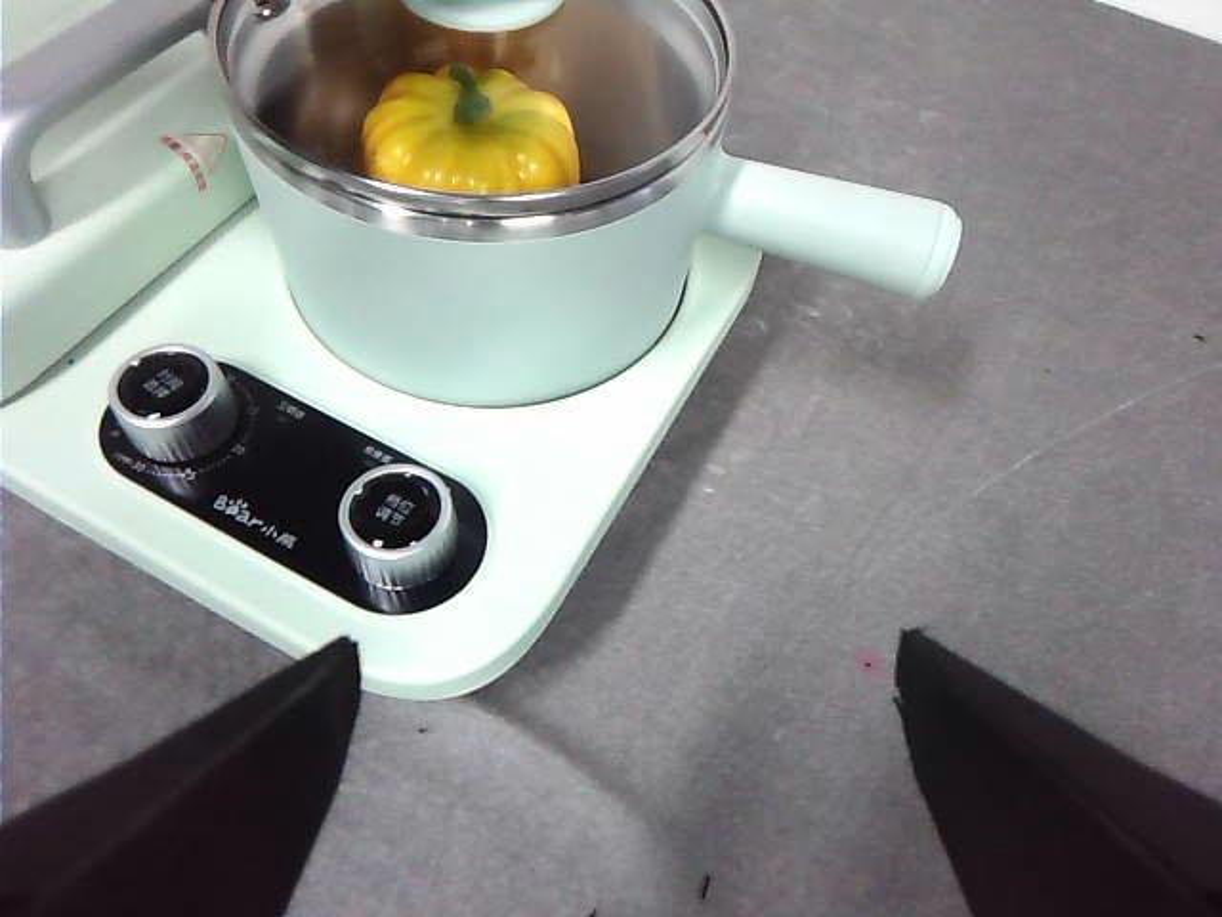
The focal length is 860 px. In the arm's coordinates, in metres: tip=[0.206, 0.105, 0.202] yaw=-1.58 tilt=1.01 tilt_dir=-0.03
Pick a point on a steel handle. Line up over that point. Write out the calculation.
Steel handle: pixel (62, 75)
Going straight down, the gripper lands at: (600, 903)
Gap right in the picture ≈ -0.174 m
Gap up in the picture ≈ 0.199 m
Picture right, in the arm's axes = (cos(yaw), sin(yaw)) = (cos(-1.58), sin(-1.58)) = (-0.009, -1.000)
Picture up, in the arm's axes = (-sin(yaw), cos(yaw)) = (1.000, -0.009)
Move = gap right · picture right + gap up · picture up = -0.174 · (-0.009, -1.000) + 0.199 · (1.000, -0.009) = (0.201, 0.172) m
New position = tip + move = (0.206, 0.105) + (0.201, 0.172) = (0.407, 0.277) m
Distance to move = √(0.201² + 0.172²) = 0.265 m
Already lined up (within 0.02 m)? 0.265 ≥ 0.02, so no
